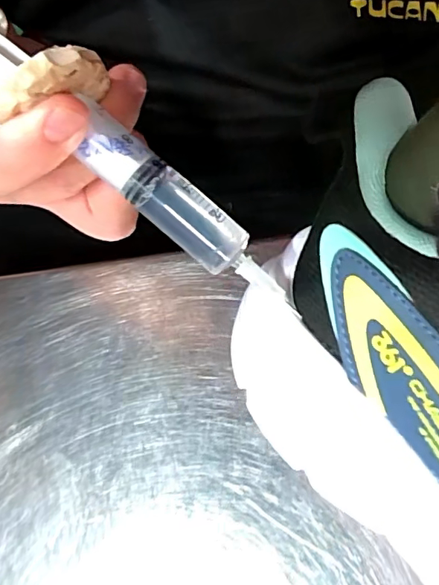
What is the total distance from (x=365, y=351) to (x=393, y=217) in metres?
0.037

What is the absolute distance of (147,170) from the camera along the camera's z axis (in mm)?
144

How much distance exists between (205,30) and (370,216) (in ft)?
0.554

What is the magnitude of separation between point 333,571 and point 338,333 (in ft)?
0.337

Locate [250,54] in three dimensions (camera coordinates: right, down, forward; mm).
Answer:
(17, -127, 239)

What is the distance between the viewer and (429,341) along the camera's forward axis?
12.0 centimetres

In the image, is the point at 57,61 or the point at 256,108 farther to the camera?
the point at 256,108

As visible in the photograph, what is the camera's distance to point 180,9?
23.6 centimetres

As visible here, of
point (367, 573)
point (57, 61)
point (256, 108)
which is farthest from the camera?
point (256, 108)

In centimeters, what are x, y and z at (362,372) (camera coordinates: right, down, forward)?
(3.9, 1.9, 13.3)

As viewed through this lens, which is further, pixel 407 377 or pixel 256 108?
pixel 256 108

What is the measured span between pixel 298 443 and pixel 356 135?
0.093 meters

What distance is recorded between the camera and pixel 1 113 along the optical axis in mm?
125

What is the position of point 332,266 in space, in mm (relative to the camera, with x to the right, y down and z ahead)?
(33, -9, 139)

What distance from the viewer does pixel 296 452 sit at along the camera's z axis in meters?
0.157

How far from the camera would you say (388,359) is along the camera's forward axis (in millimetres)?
127

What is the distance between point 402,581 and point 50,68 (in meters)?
0.202

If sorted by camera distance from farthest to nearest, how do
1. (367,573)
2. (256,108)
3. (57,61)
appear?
1. (256,108)
2. (367,573)
3. (57,61)

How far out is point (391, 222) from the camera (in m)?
0.127

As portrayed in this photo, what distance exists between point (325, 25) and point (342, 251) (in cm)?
16.0

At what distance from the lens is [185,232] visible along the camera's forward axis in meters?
0.151

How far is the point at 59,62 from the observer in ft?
0.401
